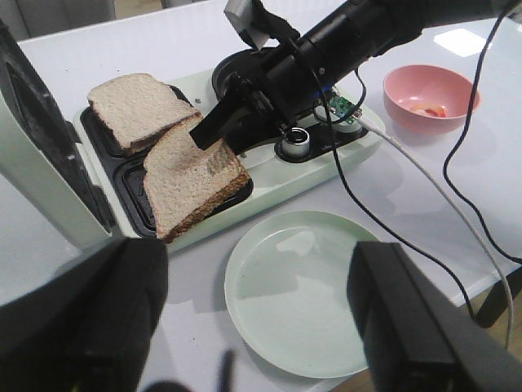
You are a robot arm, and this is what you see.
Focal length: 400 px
will need to grip the slice at (189, 180), how wide is it
(Unit: centimetres) No need to be exact. Number only.
Answer:
10
how far the slice at (189, 180) from the plate at (287, 269)
(Unit: centimetres) No need to be exact. Number only.
Answer:
14
Ranking the slice at (189, 180) and the pink bowl by distance from the camera, which comes out farther?
Answer:
pink bowl
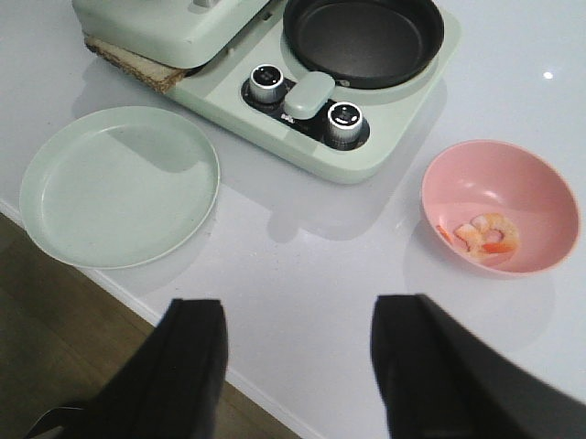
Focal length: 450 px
will need to grip the plate at (121, 187), how wide is it
(Unit: centimetres) No need to be exact. Number only.
Answer:
18
how far the plate at (121, 187) from the pink bowl at (479, 177)
(Unit: centimetres) No need to be exact. Number only.
Answer:
35
